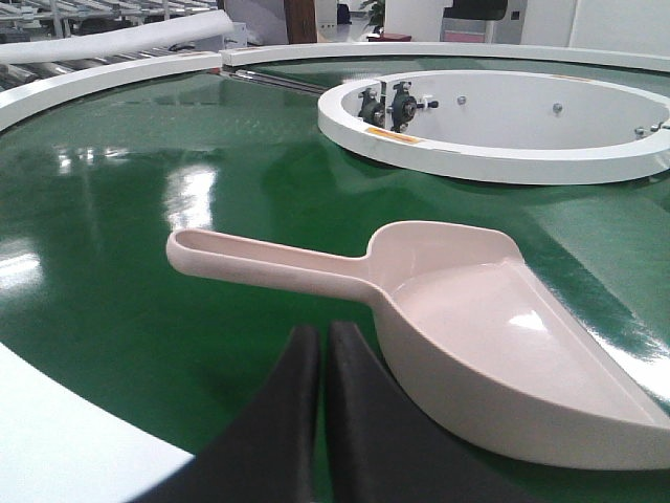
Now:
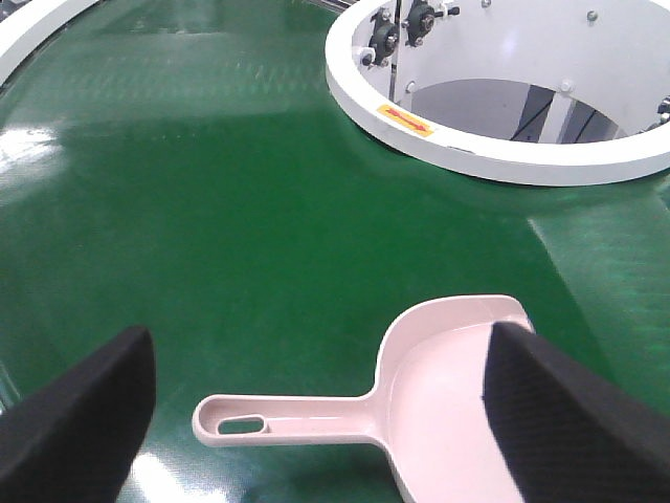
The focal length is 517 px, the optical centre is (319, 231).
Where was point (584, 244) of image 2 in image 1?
[576, 219]
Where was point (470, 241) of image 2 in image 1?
[461, 217]
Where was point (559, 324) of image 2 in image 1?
[560, 267]
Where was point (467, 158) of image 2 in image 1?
[452, 159]
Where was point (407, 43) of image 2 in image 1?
[393, 128]
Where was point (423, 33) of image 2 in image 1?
[406, 118]
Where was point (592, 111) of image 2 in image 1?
hidden
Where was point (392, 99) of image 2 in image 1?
hidden
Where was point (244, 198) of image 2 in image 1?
[235, 190]
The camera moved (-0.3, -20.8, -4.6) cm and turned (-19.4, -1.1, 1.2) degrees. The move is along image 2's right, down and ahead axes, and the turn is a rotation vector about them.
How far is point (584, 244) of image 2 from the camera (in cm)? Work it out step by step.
In image 1: (576, 219)
Lens distortion: small
Without the rotation = (576, 219) rotated by (19.4, 1.1, -1.2) degrees = (605, 28)
Parallax in y = 28 − 244 = -216 px
Pixels from centre = 28 − 231 = -203 px
Depth = (focal length × move down − pixels from centre × move ahead) ÷ parallax = (517 × (-20.8) − (-203) × (-4.6)) ÷ (-216) = (-10753.6 − 933.8) ÷ (-216) = -11687.4 ÷ (-216) = 54.1 cm
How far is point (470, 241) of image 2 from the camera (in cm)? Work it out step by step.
In image 1: (461, 217)
Lens distortion: small
Without the rotation = (461, 217) rotated by (19.4, 1.1, -1.2) degrees = (480, 29)
Parallax in y = 29 − 241 = -212 px
Pixels from centre = 29 − 231 = -202 px
Depth = (focal length × move down − pixels from centre × move ahead) ÷ parallax = (517 × (-20.8) − (-202) × (-4.6)) ÷ (-212) = (-10753.6 − 929.2) ÷ (-212) = -11682.8 ÷ (-212) = 55.1 cm
